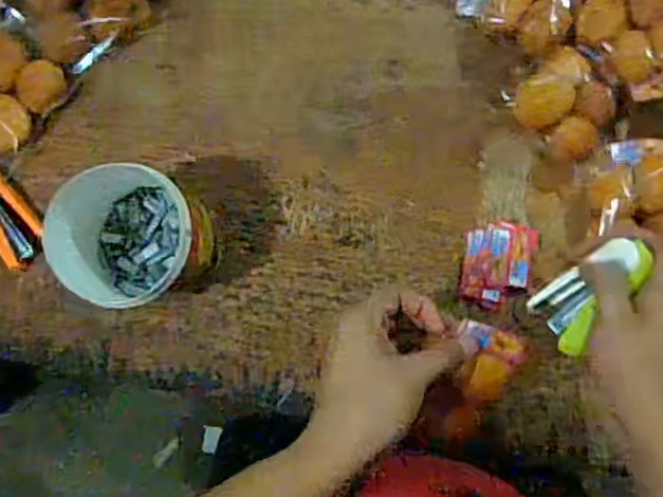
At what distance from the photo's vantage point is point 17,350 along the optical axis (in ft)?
2.238

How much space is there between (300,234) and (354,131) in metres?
0.109

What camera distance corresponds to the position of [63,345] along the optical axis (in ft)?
2.258

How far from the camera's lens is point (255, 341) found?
0.670m

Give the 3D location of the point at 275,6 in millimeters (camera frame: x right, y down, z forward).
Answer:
(-53, -230, 688)

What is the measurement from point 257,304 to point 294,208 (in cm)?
9.5

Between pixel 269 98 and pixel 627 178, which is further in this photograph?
pixel 269 98

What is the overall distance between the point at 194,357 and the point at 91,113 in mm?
253

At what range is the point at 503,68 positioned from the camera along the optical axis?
660 mm

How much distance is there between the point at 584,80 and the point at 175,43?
1.250ft

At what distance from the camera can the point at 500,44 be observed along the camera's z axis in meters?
0.660

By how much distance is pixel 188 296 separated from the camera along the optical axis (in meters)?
0.674

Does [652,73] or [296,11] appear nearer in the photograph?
[652,73]

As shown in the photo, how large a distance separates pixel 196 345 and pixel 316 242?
0.146 m

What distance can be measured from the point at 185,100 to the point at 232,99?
45 millimetres

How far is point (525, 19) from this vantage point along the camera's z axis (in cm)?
65.2

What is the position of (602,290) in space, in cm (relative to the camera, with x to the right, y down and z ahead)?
(18.2, 2.8, 47.9)

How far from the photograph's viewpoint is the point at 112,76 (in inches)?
27.36

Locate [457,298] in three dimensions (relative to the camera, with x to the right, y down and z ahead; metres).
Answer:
(0.113, 0.045, 0.646)

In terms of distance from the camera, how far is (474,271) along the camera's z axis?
64.9 centimetres
